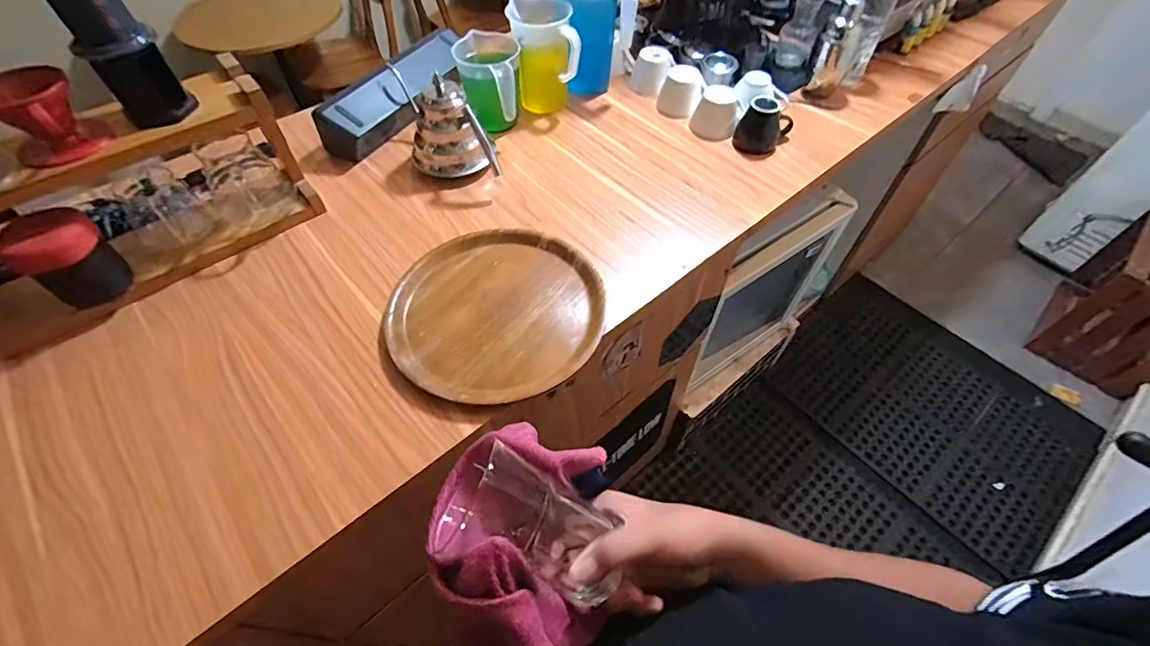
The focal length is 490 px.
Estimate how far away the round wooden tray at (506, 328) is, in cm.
68.1
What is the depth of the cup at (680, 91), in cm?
97.1
